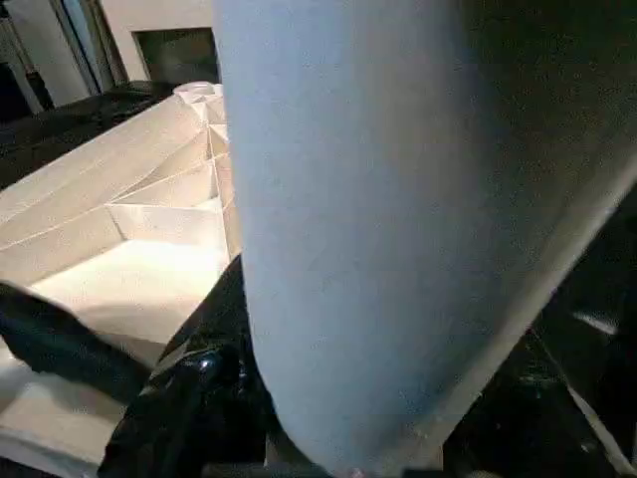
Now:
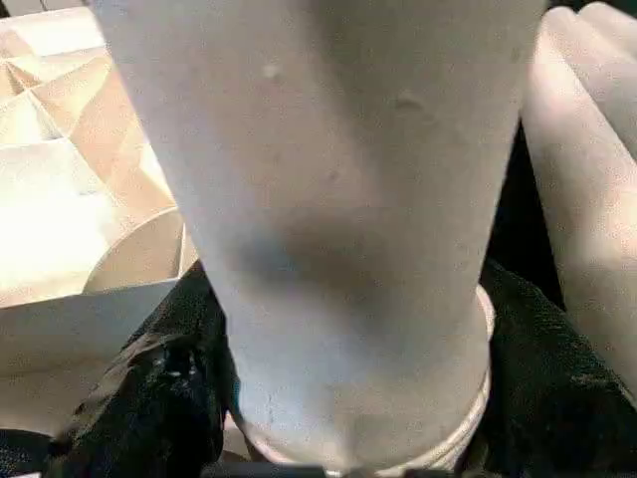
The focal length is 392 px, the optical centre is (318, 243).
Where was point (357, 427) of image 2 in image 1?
out of view
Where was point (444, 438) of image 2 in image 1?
out of view
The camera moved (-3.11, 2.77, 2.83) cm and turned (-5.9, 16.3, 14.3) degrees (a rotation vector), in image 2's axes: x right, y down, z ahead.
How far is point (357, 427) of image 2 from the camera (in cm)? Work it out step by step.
Same point in image 1: out of view, so can't triangulate
Depth: about 7.0 cm
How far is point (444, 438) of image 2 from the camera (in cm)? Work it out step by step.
Same point in image 1: out of view, so can't triangulate
Depth: about 7.3 cm
